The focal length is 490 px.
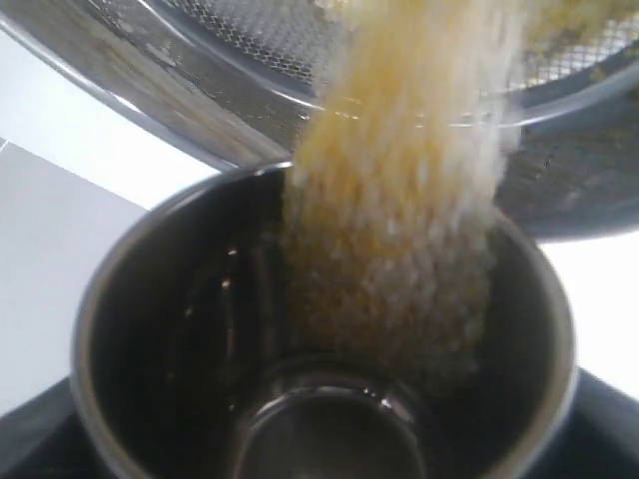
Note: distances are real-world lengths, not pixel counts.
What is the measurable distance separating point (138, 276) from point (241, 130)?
0.10 m

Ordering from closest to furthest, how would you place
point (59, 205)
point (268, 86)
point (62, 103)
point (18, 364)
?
point (268, 86) < point (62, 103) < point (18, 364) < point (59, 205)

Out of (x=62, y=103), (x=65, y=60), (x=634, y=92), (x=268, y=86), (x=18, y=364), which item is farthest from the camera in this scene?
(x=18, y=364)

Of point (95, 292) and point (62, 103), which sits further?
point (62, 103)

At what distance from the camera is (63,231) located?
812 mm

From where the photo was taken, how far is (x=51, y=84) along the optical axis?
0.32 meters

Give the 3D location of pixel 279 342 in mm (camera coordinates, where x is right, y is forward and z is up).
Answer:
(-10, 123, -31)

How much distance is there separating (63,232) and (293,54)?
30.06 inches

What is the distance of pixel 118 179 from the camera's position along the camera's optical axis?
0.46 meters

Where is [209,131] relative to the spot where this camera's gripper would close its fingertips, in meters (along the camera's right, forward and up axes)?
(-0.040, 0.056, 0.063)

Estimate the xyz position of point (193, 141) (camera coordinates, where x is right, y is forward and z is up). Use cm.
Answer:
(-4.4, 17.4, 2.7)

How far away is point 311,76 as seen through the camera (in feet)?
0.58

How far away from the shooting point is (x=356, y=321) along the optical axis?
0.11m

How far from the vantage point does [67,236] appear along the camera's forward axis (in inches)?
31.89

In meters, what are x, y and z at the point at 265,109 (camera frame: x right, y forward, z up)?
(-0.019, 0.181, 0.040)

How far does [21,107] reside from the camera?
1.302 feet

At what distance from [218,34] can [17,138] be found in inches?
16.49

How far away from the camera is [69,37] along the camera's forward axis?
15.9 cm

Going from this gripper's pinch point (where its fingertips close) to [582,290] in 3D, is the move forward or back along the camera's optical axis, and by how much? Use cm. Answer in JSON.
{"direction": "forward", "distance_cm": 13.2}

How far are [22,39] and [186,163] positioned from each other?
0.621 feet

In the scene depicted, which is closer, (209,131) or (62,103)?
(209,131)

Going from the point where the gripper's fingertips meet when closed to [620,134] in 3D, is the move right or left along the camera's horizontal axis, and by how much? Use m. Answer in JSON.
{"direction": "right", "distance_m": 0.090}

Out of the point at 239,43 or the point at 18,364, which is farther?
the point at 18,364

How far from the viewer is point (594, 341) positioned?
302mm

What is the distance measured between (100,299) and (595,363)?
0.35 metres

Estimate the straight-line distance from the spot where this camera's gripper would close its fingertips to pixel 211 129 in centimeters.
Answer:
9.4

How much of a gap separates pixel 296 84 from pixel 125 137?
215mm
